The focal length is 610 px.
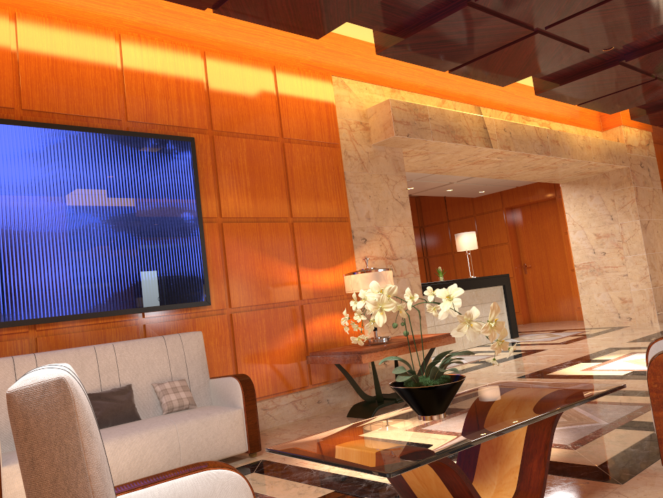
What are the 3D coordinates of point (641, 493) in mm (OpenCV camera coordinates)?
(1422, 1118, 2856)

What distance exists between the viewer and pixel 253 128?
5.76 m

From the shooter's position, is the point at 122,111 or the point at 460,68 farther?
the point at 460,68

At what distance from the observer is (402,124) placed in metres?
6.76

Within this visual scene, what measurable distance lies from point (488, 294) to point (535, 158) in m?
2.81

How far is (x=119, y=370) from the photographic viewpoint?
4292 millimetres

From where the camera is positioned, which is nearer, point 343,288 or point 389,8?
point 389,8

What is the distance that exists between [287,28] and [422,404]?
137 inches

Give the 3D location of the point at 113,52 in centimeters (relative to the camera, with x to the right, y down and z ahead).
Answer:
(-178, -160, 492)

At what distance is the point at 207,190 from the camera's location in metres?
5.32

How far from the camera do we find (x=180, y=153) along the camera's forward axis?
514 cm

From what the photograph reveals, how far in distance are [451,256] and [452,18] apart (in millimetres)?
10565

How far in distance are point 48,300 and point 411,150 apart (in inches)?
180

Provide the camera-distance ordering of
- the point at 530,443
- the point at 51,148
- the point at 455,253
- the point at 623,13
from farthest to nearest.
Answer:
1. the point at 455,253
2. the point at 623,13
3. the point at 51,148
4. the point at 530,443

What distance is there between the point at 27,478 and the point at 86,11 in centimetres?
456

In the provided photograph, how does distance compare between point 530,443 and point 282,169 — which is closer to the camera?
point 530,443

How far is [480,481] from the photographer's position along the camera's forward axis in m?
2.82

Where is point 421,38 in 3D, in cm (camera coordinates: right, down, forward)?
(81, -190, 548)

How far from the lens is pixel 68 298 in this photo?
172 inches

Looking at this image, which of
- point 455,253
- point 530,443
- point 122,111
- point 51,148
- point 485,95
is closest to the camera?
point 530,443

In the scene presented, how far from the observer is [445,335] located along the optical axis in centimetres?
585

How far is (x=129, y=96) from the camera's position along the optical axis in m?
4.96

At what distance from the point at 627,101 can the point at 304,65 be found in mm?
4901
